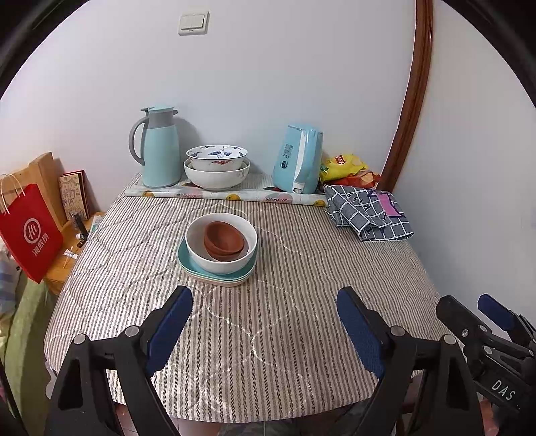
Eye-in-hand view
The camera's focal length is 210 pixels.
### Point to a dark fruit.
not visible

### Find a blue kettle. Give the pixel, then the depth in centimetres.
(298,159), 54.1 centimetres

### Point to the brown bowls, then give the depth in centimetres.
(223,240), 37.2 centimetres

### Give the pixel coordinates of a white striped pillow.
white striped pillow not found

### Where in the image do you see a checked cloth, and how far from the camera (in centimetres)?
(369,211), 54.9 centimetres

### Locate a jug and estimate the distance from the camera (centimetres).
(157,148), 48.6 centimetres

